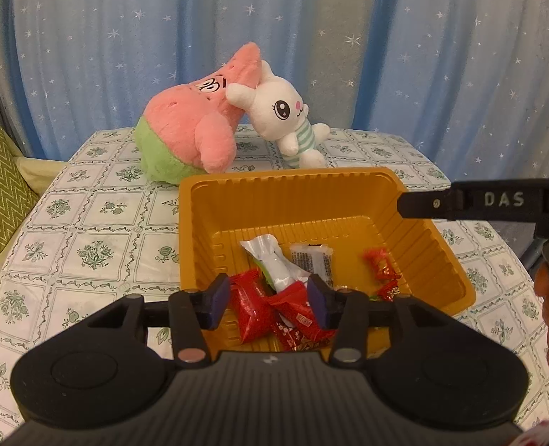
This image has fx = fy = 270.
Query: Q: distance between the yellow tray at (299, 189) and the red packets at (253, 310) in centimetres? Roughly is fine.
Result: 15 cm
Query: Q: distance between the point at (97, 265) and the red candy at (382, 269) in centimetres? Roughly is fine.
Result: 32 cm
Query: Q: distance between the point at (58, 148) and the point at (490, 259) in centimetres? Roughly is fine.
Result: 137 cm
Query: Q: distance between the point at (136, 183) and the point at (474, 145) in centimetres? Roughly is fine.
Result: 92 cm
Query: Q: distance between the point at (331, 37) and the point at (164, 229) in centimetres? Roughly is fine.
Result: 52 cm
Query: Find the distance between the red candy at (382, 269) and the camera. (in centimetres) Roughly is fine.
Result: 28 cm
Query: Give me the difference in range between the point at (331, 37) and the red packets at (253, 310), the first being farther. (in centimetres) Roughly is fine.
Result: 26 cm
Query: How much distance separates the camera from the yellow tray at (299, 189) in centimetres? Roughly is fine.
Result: 31 cm
